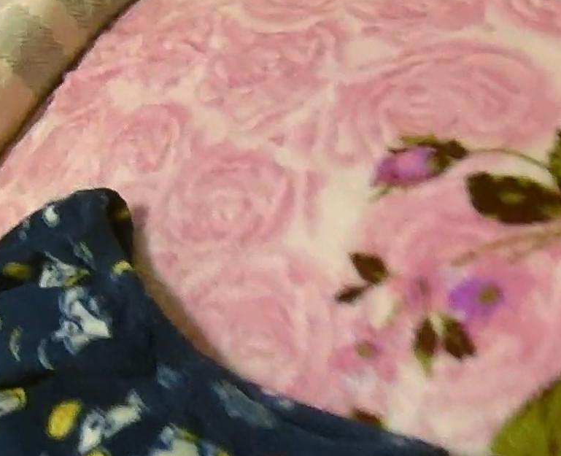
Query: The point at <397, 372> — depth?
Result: 8.7 inches
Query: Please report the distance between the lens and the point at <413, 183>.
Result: 10.7 inches
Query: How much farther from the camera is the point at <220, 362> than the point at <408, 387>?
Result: 2.2 inches
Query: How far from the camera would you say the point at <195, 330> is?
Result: 11.4 inches
